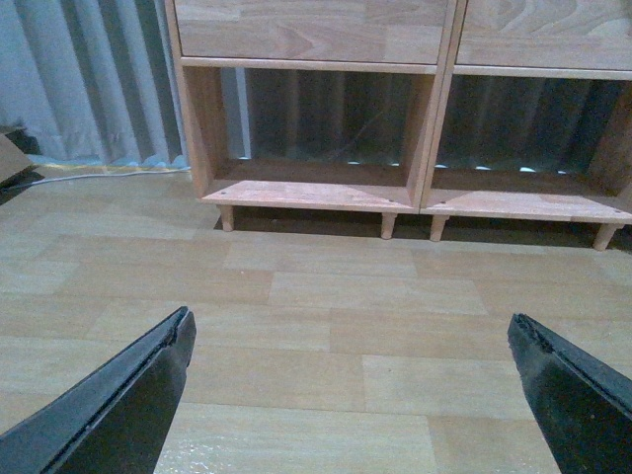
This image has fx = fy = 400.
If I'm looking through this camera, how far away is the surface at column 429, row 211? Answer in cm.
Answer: 102.9cm
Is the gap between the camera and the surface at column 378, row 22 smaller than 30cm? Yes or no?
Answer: no
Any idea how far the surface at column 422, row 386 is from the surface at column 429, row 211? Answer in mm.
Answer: 483mm
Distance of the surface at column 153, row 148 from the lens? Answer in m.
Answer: 1.415m
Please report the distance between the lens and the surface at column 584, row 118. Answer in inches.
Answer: 47.2in
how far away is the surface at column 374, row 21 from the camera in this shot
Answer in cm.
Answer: 79.2cm
